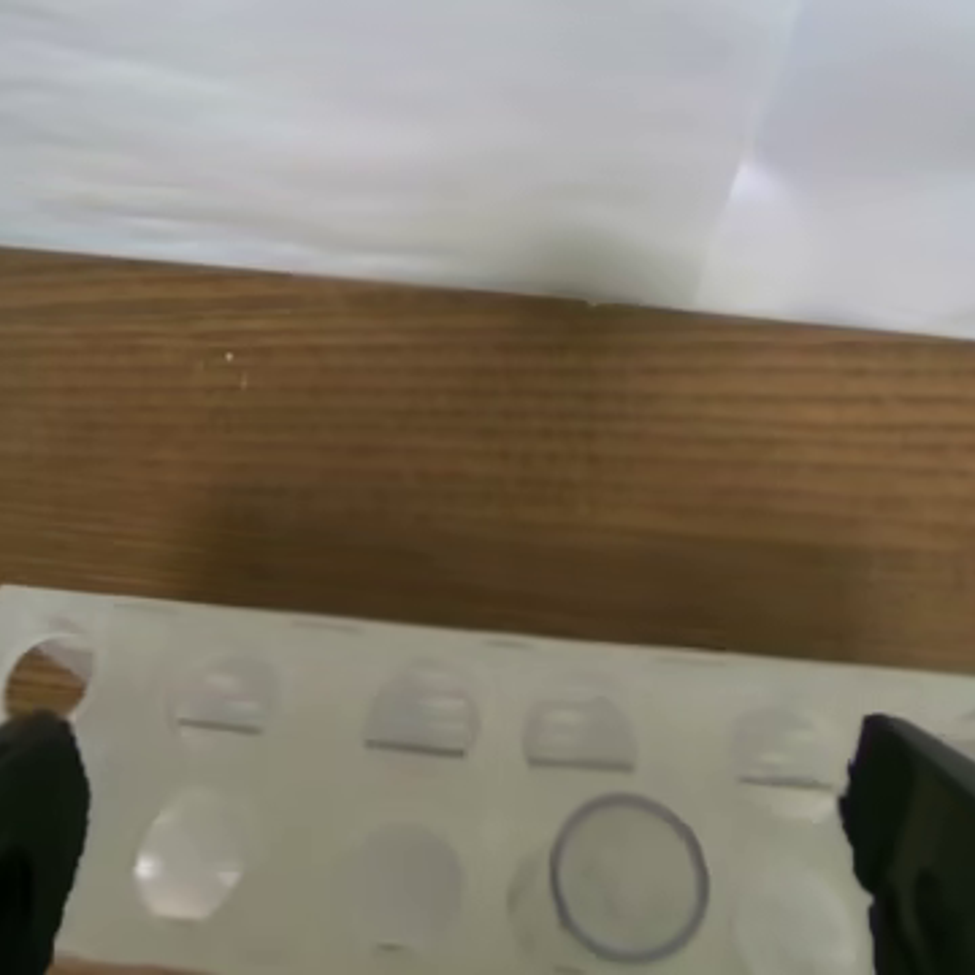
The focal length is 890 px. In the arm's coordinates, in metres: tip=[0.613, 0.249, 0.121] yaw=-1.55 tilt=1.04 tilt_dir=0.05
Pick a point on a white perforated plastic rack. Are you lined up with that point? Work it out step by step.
White perforated plastic rack: at (402, 797)
Spot straight below the gripper: (475, 837)
Gap right in the image ≈ -0.011 m
Gap up in the image ≈ 0.005 m
Image right, in the arm's axes = (cos(yaw), sin(yaw)) = (cos(-1.55), sin(-1.55)) = (0.021, -1.000)
Image up, in the arm's axes = (-sin(yaw), cos(yaw)) = (1.000, 0.021)
Move = gap right · image right + gap up · image up = -0.011 · (0.021, -1.000) + 0.005 · (1.000, 0.021) = (0.005, 0.011) m
Goal = tip + move = (0.613, 0.249) + (0.005, 0.011) = (0.618, 0.260) m
Length of the move = √(0.005² + 0.011²) = 0.012 m
Lined up (within 0.02 m)? 0.012 < 0.02, so yes
